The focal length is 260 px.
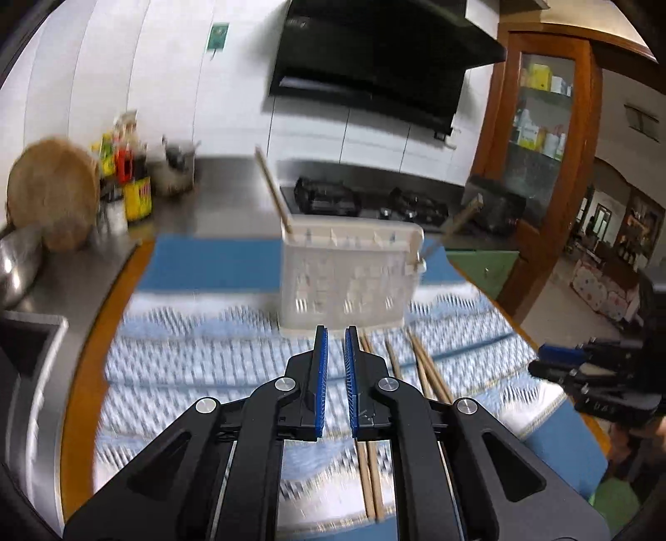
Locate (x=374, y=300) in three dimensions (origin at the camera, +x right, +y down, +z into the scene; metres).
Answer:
(0.050, 0.041, 0.334)

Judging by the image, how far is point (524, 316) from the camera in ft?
4.182

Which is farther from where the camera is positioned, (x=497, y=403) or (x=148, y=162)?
(x=148, y=162)

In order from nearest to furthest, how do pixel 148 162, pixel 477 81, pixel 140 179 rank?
pixel 140 179 < pixel 148 162 < pixel 477 81

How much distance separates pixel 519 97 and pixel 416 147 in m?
0.770

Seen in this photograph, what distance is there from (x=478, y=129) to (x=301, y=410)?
166.0cm

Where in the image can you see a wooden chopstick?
[273, 187]

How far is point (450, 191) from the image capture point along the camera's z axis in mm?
1343

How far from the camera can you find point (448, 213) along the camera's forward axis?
104.1 cm

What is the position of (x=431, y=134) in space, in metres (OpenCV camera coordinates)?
(0.497, -0.706, 1.144)

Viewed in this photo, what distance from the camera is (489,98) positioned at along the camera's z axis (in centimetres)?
107.0

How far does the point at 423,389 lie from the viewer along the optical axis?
29.2 cm

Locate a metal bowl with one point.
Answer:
(21,258)

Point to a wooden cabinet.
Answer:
[541, 125]

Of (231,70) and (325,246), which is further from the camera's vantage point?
(231,70)

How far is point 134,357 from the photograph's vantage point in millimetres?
236

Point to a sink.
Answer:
(25, 354)

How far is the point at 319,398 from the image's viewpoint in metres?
0.077

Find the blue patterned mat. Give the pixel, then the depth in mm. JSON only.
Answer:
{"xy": [187, 366], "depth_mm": 254}

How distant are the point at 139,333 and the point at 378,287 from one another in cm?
33.5

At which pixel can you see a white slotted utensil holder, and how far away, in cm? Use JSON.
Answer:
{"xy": [350, 271], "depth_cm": 29.5}

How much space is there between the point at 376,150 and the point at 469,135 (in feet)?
2.077

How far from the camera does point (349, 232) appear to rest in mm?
338
